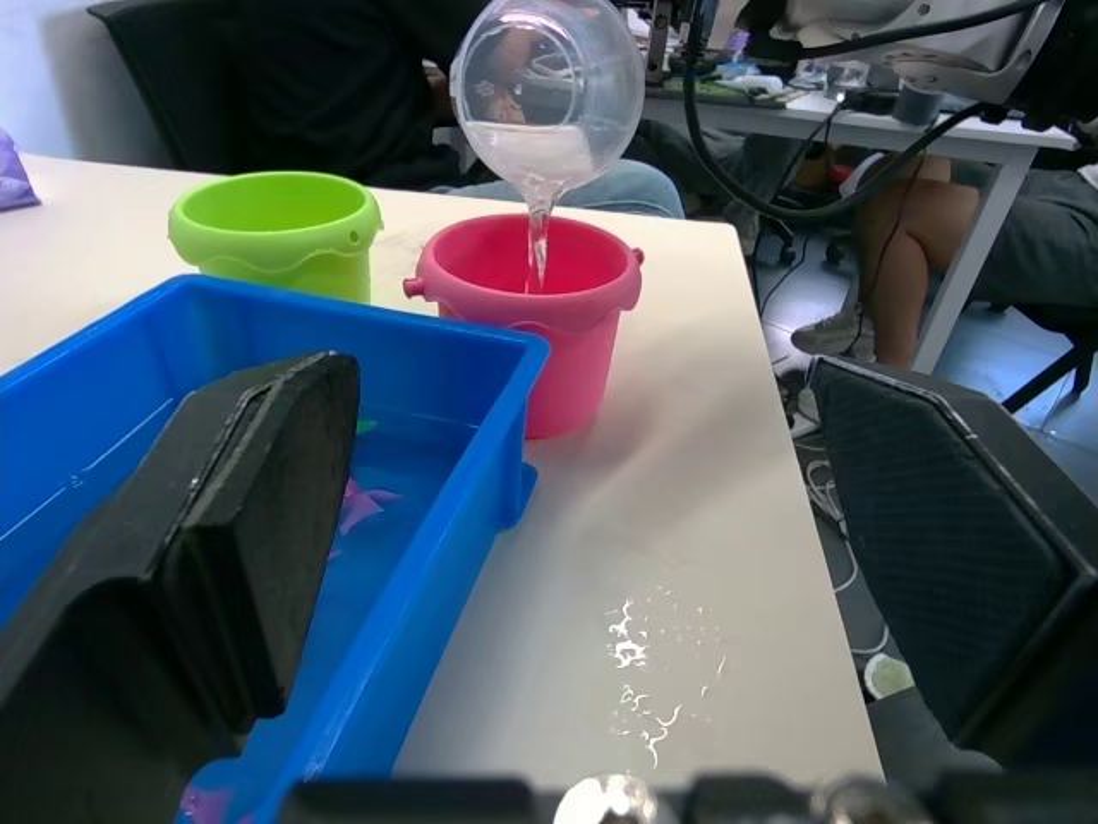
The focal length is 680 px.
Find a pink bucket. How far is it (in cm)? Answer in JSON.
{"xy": [536, 313], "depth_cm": 30.7}
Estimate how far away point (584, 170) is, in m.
0.32
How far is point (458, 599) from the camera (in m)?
0.26
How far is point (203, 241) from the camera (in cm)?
34.4
